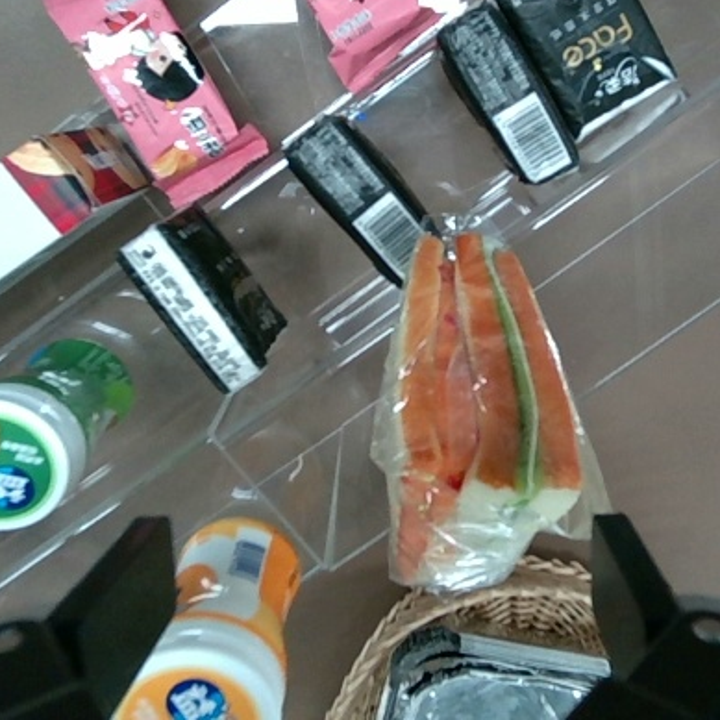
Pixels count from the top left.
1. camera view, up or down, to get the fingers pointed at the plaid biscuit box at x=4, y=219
up
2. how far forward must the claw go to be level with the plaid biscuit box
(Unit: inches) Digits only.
6.2
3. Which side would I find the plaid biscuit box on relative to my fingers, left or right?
left
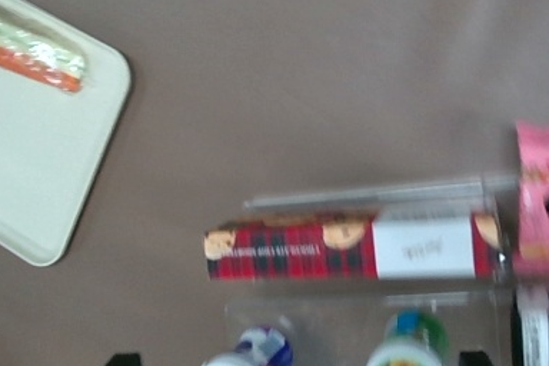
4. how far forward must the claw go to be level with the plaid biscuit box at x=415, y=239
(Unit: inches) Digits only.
10.1
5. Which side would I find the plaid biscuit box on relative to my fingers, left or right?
right
